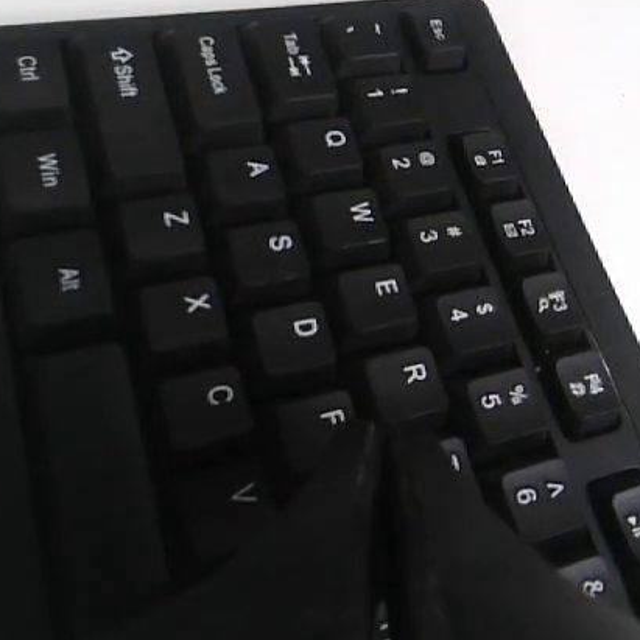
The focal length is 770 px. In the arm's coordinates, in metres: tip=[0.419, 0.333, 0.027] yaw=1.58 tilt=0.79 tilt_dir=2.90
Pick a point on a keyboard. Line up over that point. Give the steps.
Keyboard: pixel (196, 242)
Going straight down, the gripper lands at: (354, 528)
Error right in the image ≈ -0.033 m
Error up in the image ≈ 0.053 m
Image right, in the arm's axes = (cos(yaw), sin(yaw)) = (cos(1.58), sin(1.58)) = (-0.009, 1.000)
Image up, in the arm's axes = (-sin(yaw), cos(yaw)) = (-1.000, -0.009)
Move = error right × image right + error up × image up = -0.033 × (-0.009, 1.000) + 0.053 × (-1.000, -0.009) = (-0.053, -0.033) m
Goal = tip + move = (0.419, 0.333) + (-0.053, -0.033) = (0.366, 0.300) m
Length of the move = √((-0.053)² + (-0.033)²) = 0.062 m
Lined up to begin with (within 0.02 m)? 0.062 ≥ 0.02, so no
